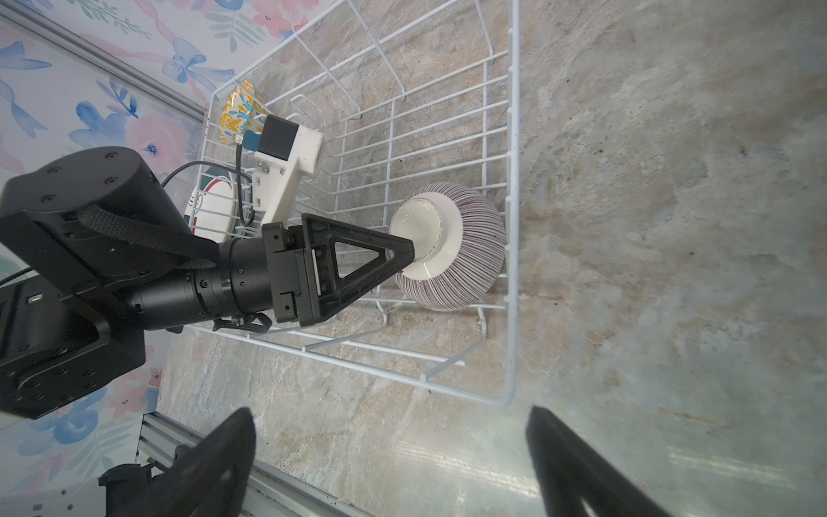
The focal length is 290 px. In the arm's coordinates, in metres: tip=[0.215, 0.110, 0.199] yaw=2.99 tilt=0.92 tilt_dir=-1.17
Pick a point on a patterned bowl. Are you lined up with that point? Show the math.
Patterned bowl: pixel (452, 223)
Going straight down, the gripper lands at: (515, 375)
Offset right in the image ≈ -0.019 m
Offset up in the image ≈ 0.108 m
Image right, in the arm's axes = (cos(yaw), sin(yaw)) = (cos(2.99), sin(2.99)) = (-0.989, 0.151)
Image up, in the arm's axes = (-sin(yaw), cos(yaw)) = (-0.151, -0.989)
Move = offset right · image right + offset up · image up = -0.019 · (-0.989, 0.151) + 0.108 · (-0.151, -0.989) = (0.002, -0.110) m
New position = tip + move = (0.215, 0.110) + (0.002, -0.110) = (0.217, 0.000) m
Distance to move = √(0.002² + (-0.110)²) = 0.110 m
Lined up (within 0.02 m)? 0.110 ≥ 0.02, so no
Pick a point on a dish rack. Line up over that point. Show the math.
Dish rack: pixel (397, 76)
Going straight down, the gripper lands at: (515, 375)
Offset right in the image ≈ -0.093 m
Offset up in the image ≈ 0.323 m
Image right, in the arm's axes = (cos(yaw), sin(yaw)) = (cos(2.99), sin(2.99)) = (-0.989, 0.151)
Image up, in the arm's axes = (-sin(yaw), cos(yaw)) = (-0.151, -0.989)
Move = offset right · image right + offset up · image up = -0.093 · (-0.989, 0.151) + 0.323 · (-0.151, -0.989) = (0.043, -0.333) m
New position = tip + move = (0.215, 0.110) + (0.043, -0.333) = (0.258, -0.223) m
Distance to move = √(0.043² + (-0.333)²) = 0.336 m
Lined up to begin with (within 0.02 m)? 0.336 ≥ 0.02, so no
